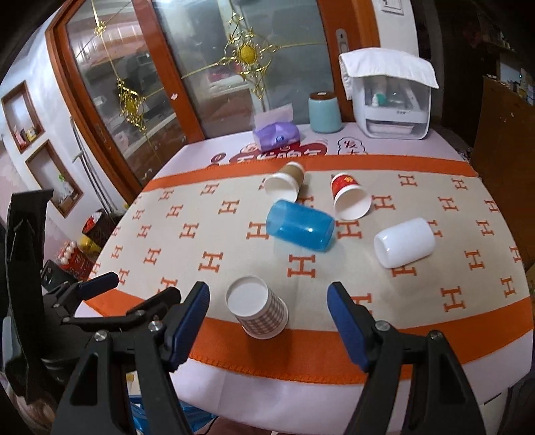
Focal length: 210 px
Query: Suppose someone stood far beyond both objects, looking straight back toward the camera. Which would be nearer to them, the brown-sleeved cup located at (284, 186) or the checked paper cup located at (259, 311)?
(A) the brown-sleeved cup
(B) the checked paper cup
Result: (A) the brown-sleeved cup
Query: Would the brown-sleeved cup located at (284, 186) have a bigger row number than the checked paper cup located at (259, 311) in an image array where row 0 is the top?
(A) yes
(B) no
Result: (B) no
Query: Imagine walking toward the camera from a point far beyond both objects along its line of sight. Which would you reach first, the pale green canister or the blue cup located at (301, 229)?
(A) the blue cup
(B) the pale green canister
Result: (B) the pale green canister
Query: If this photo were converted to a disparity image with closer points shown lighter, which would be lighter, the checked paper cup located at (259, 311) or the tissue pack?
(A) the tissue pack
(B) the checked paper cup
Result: (B) the checked paper cup
